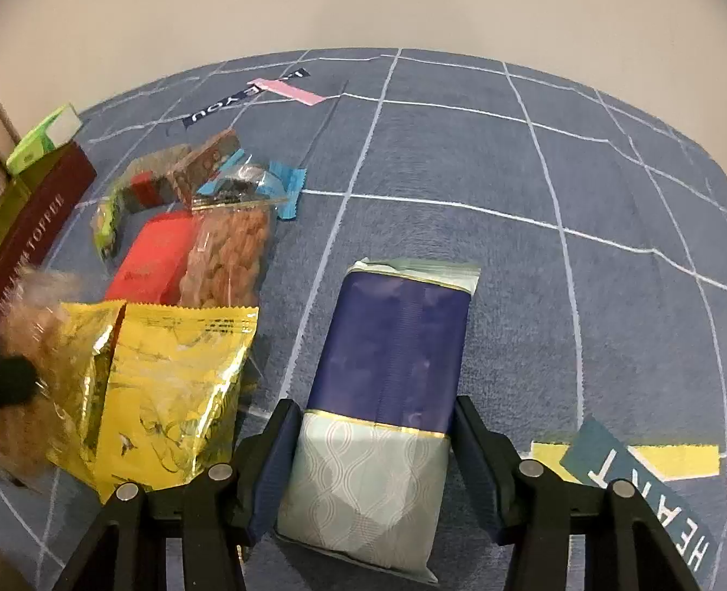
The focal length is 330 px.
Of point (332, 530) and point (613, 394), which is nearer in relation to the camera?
point (332, 530)

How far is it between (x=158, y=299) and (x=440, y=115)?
237mm

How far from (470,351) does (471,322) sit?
0.014 m

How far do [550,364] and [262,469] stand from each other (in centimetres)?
12.2

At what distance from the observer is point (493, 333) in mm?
139

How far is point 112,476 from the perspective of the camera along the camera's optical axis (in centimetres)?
9.3

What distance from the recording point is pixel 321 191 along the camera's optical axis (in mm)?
193

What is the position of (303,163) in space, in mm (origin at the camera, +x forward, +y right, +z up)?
(209, -40, 89)

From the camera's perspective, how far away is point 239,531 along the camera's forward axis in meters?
0.059

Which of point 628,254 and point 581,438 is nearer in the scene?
point 581,438

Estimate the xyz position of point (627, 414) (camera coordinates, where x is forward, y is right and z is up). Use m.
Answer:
(0.112, 0.122, -0.053)

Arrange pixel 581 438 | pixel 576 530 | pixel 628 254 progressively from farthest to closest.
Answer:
pixel 628 254 → pixel 581 438 → pixel 576 530

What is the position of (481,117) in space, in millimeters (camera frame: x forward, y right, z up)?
(236, 96, 149)

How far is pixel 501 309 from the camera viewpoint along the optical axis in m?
0.145

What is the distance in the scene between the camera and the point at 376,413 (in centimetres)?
10.5

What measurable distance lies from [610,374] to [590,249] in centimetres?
7.7

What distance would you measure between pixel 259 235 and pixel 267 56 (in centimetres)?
37.6

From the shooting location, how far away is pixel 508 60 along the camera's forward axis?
12.43 inches

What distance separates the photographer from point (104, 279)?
174 mm

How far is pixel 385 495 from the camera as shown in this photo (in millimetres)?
92

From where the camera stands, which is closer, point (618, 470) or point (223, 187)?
point (618, 470)

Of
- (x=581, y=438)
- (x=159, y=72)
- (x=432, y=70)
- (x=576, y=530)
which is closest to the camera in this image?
(x=576, y=530)

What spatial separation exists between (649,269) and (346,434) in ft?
0.663
